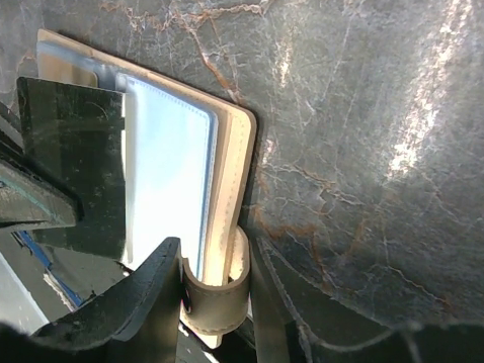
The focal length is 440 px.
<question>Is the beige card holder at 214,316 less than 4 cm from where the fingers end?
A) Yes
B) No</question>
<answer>A) Yes</answer>
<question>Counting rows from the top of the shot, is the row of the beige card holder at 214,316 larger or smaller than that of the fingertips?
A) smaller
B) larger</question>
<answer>B) larger</answer>
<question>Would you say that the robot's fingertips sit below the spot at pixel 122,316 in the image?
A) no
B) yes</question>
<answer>A) no</answer>
